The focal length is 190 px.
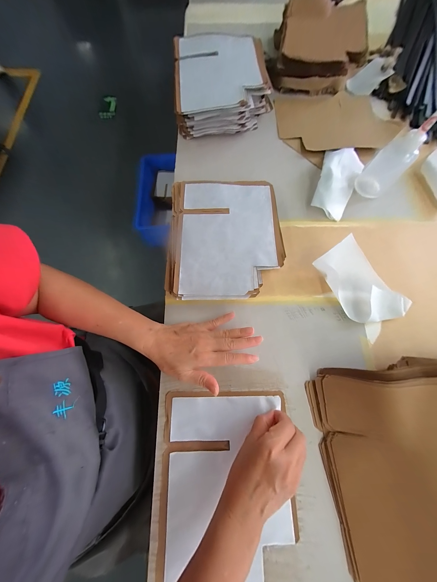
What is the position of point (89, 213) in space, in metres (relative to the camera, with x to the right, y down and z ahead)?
(-1.119, -0.674, 1.649)

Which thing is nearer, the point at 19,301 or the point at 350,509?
the point at 19,301

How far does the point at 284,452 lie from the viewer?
0.764ft

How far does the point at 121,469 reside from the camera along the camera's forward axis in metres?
0.281

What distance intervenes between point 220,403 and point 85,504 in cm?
18.6

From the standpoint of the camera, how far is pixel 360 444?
0.275m

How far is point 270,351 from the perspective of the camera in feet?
1.108

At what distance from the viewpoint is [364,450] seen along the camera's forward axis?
271mm

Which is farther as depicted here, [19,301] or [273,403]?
[273,403]

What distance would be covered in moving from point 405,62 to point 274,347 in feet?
2.612

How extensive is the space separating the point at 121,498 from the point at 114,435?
11.2 cm

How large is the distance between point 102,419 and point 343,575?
39.0cm

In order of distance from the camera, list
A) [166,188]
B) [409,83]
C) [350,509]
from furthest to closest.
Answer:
[166,188] → [409,83] → [350,509]

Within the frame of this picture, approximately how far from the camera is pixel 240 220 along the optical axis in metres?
0.381

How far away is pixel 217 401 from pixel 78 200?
194.7 cm

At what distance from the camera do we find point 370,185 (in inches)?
15.87

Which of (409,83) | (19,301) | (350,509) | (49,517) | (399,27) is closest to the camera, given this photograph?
(49,517)

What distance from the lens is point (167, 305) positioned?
1.169 ft

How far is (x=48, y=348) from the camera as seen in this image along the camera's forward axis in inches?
8.18

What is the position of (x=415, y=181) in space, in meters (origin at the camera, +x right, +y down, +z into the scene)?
(0.459, -0.255, 0.444)

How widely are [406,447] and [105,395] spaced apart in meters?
0.427

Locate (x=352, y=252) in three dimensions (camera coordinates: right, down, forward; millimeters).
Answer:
(238, -68, 337)

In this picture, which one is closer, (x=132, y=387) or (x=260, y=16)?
(x=132, y=387)
